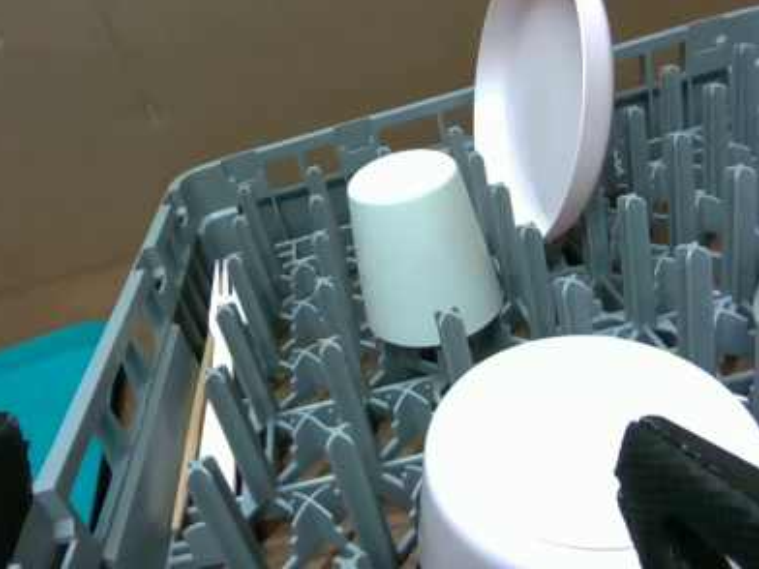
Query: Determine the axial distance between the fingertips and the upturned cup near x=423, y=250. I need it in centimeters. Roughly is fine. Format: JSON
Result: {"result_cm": 20}
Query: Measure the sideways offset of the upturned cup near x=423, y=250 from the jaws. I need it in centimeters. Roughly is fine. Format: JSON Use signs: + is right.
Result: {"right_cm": 5}
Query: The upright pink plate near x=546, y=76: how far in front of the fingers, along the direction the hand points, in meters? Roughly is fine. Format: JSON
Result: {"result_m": 0.32}
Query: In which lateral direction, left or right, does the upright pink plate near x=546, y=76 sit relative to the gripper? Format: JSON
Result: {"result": "right"}
